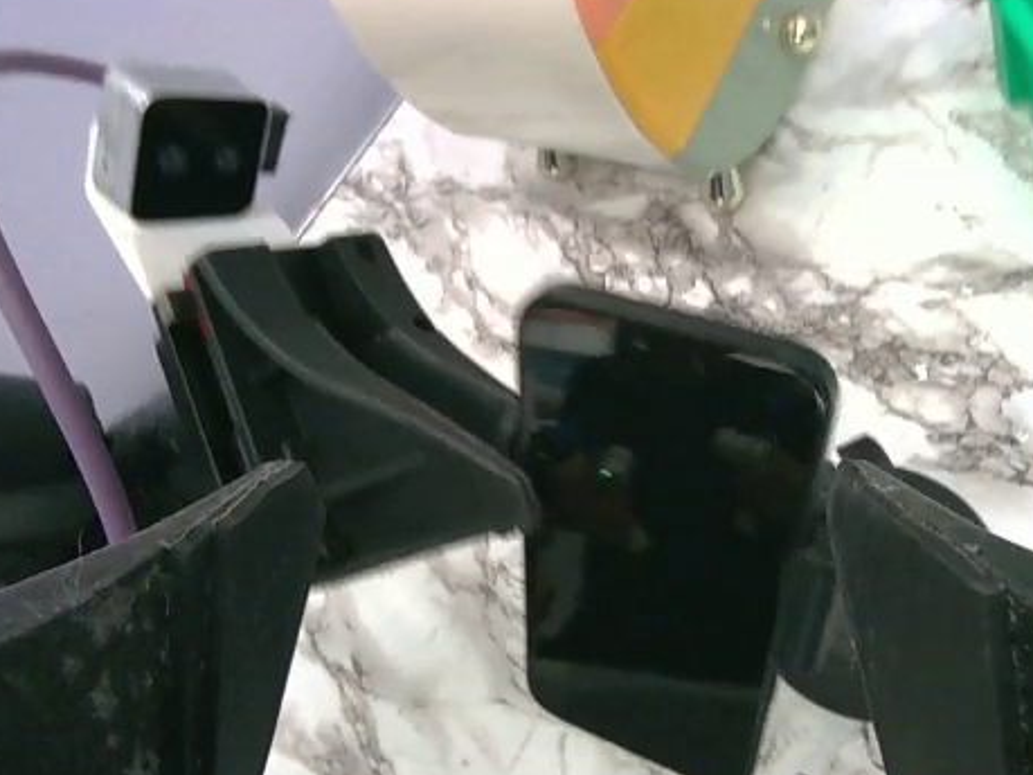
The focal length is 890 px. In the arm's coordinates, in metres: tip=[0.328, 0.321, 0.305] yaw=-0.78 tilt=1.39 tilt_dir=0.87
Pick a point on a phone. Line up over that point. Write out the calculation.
Phone: at (665, 523)
Spot straight below the gripper: (696, 577)
Gap right in the image ≈ -0.005 m
Gap up in the image ≈ 0.011 m
Image right, in the arm's axes = (cos(yaw), sin(yaw)) = (cos(-0.78), sin(-0.78)) = (0.711, -0.703)
Image up, in the arm's axes = (-sin(yaw), cos(yaw)) = (0.703, 0.711)
Move = gap right * image right + gap up * image up = -0.005 * (0.711, -0.703) + 0.011 * (0.703, 0.711) = (0.004, 0.011) m
New position = tip + move = (0.328, 0.321) + (0.004, 0.011) = (0.332, 0.332) m
Length of the move = sqrt(0.004^2 + 0.011^2) = 0.012 m
Already lined up (within 0.02 m)? 0.012 < 0.02, so yes
